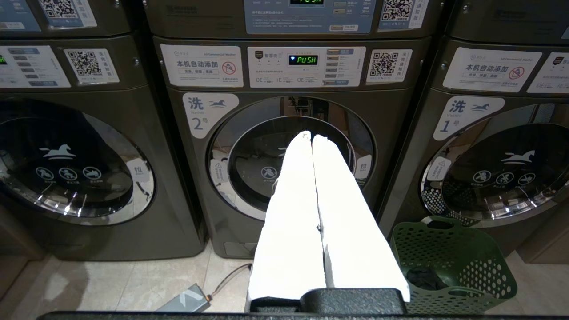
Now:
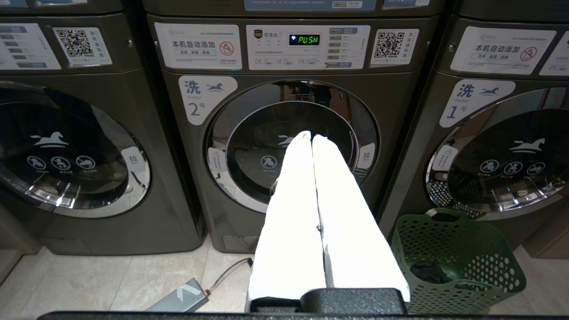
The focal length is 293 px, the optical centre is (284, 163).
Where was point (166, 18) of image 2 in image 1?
[172, 40]
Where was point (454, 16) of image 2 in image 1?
[446, 37]
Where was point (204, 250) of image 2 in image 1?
[206, 256]
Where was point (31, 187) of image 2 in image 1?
[40, 197]
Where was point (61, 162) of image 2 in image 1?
[68, 173]
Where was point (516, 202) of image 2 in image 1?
[507, 210]
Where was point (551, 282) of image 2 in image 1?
[544, 287]
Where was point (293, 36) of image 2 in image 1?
[292, 57]
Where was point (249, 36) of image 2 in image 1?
[250, 56]
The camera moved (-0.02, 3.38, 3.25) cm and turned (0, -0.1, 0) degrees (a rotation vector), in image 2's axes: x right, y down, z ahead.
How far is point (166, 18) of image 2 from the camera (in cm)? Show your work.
Same point in image 1: (172, 40)
Lens distortion: small
With the camera's turn undone = (172, 40) rotated by (0, 0.1, 0) degrees = (173, 40)
Parallax in y = 40 - 18 = 22 px
Pixels from centre = 40 - 163 = -123 px
Depth = (focal length · move down - pixels from centre · move ahead) / parallax = (293 · 3.38 - (-123) · 3.25) / 22 = (990.34 - (-399.75)) / 22 = 1390.09 / 22 = 63.2 cm
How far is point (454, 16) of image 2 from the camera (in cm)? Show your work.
Same point in image 1: (446, 37)
Lens distortion: small
With the camera's turn undone = (446, 37) rotated by (0, 0.1, 0) degrees = (447, 37)
Parallax in y = 37 - 16 = 21 px
Pixels from centre = 37 - 163 = -126 px
Depth = (focal length · move down - pixels from centre · move ahead) / parallax = (293 · 3.38 - (-126) · 3.25) / 21 = (990.34 - (-409.5)) / 21 = 1399.84 / 21 = 66.7 cm
